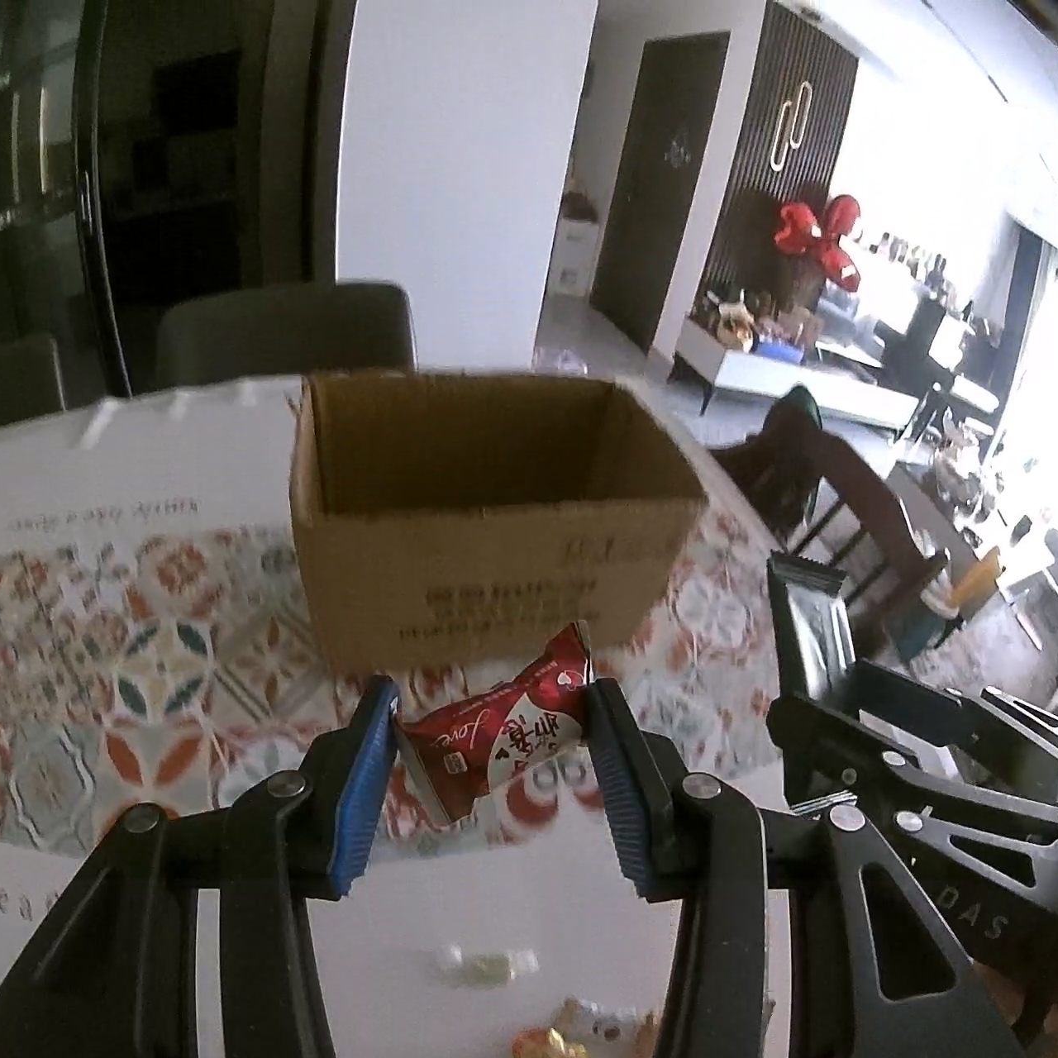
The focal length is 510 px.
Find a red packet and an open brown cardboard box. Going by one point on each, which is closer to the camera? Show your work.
Red packet: pixel (500, 735), depth: about 10.8 cm
Open brown cardboard box: pixel (489, 531), depth: about 24.5 cm
Depths: 10.8 < 24.5
Closer to the camera: red packet
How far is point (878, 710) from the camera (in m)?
0.141
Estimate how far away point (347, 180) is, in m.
0.948
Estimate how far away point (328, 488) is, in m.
0.373
